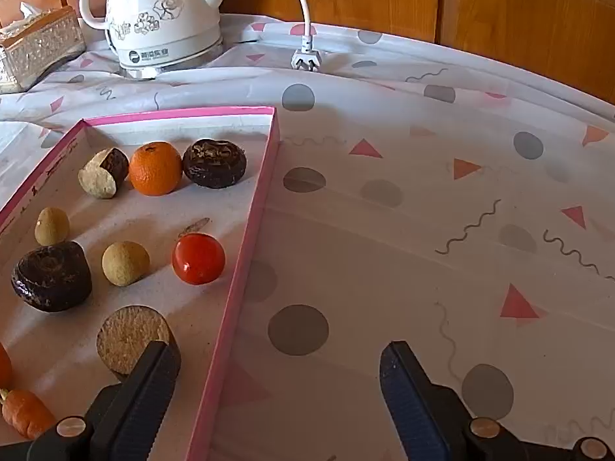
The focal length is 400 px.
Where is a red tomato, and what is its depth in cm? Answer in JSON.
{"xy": [199, 258], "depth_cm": 21.2}
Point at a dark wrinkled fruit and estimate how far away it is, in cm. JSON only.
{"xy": [51, 274], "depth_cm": 20.2}
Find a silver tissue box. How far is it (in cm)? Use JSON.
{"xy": [31, 55], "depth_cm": 53.0}
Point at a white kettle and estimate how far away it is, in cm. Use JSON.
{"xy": [162, 13], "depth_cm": 41.8}
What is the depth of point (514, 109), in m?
0.32
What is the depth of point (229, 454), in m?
0.16
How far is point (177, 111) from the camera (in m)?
0.33
